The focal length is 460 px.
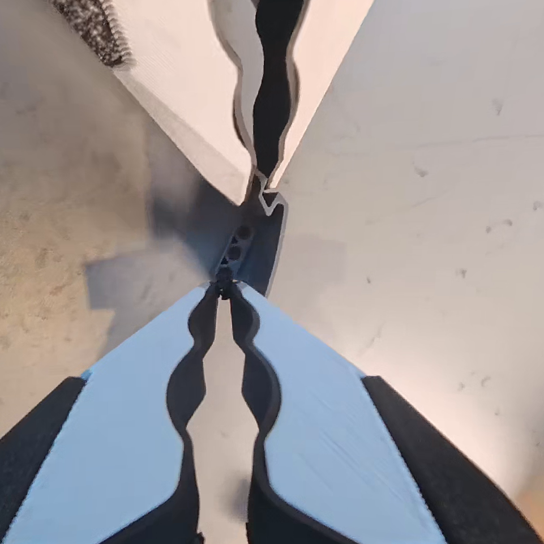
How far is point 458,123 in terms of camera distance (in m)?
0.190

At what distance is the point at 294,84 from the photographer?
0.114 meters

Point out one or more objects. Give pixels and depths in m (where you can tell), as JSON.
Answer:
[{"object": "tiny black pin", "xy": [224, 275]}, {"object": "beam", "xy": [255, 244], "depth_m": 0.160}]

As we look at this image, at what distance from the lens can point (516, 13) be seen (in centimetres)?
18.9

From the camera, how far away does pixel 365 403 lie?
0.289ft

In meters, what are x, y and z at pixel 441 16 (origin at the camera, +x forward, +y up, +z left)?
(0.180, 0.086, -0.057)

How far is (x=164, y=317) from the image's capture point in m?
0.112

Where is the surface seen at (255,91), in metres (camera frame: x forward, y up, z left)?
(0.166, 0.060, 0.007)

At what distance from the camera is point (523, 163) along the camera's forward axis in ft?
0.662

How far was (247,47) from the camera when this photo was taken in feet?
0.530

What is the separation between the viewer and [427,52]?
181 millimetres
